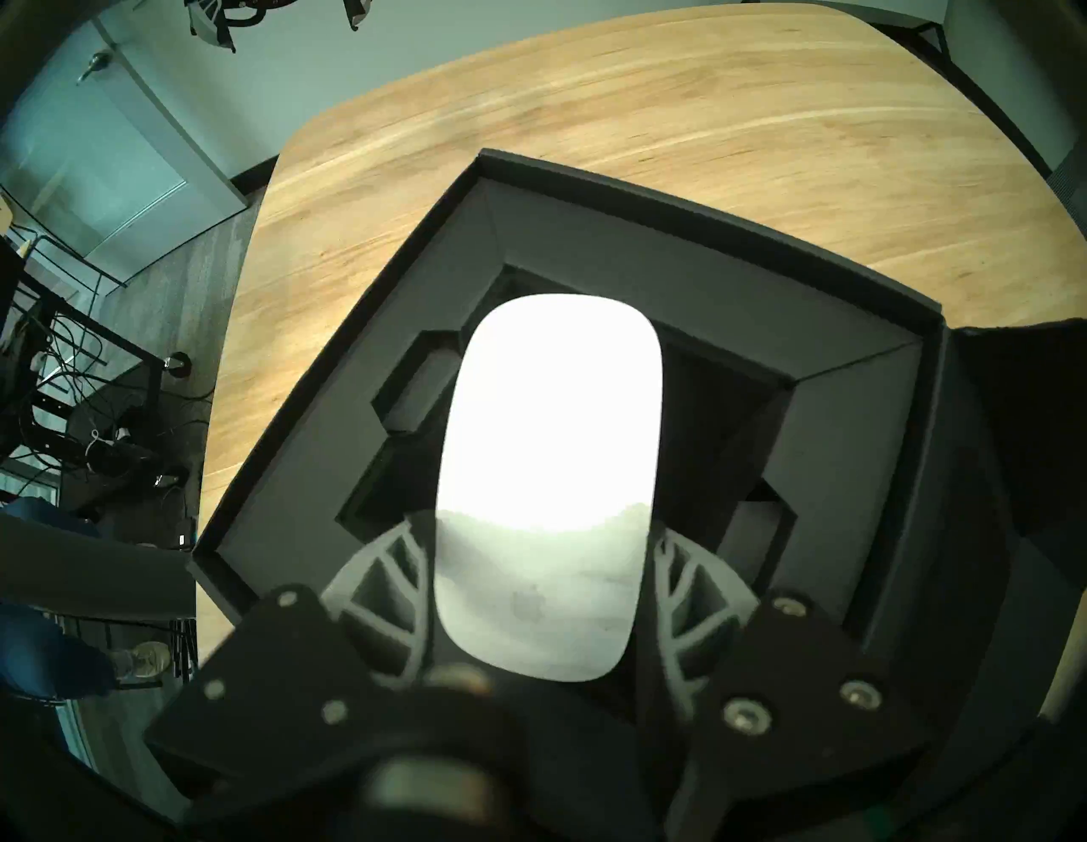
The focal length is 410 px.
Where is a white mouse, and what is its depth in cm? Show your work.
Location: (548, 448)
Edges: (523, 674), (569, 294)
Apparent span = √((569 − 523)² + (674 − 294)²) = 383 px
True span ≈ 10.8 cm
Distance = focal length × true span ÷ apparent span = 410 × 10.8 ÷ 383 = 11.6 cm
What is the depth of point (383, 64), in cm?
133.5
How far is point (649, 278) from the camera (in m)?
0.16
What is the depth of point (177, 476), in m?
1.19
